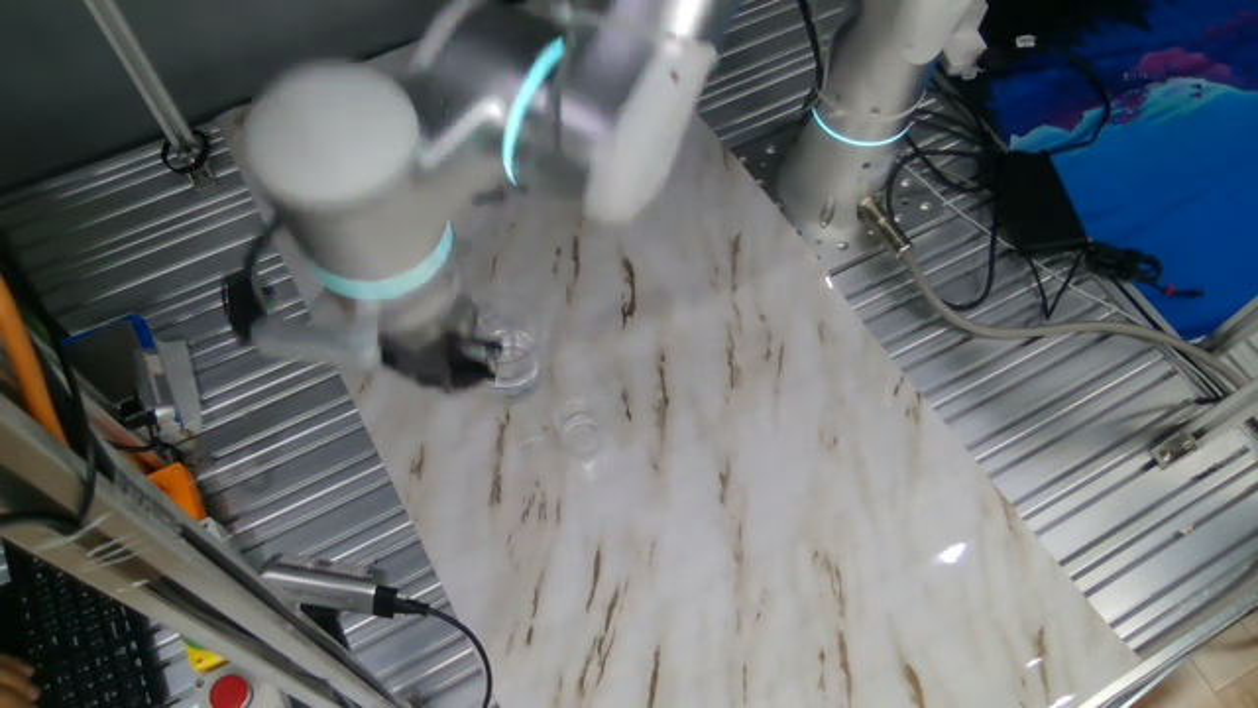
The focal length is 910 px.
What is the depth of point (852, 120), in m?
1.054
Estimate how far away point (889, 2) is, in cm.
90.0
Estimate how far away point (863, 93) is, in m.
1.014
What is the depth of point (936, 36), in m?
0.944
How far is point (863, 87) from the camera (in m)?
1.007
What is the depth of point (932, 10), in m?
0.890
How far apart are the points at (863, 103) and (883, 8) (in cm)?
12.9
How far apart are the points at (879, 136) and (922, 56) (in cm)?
12.4
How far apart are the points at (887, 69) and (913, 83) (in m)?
0.046
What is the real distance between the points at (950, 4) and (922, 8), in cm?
4.1
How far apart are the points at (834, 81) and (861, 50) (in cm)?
6.1
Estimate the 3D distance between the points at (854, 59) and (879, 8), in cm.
7.8
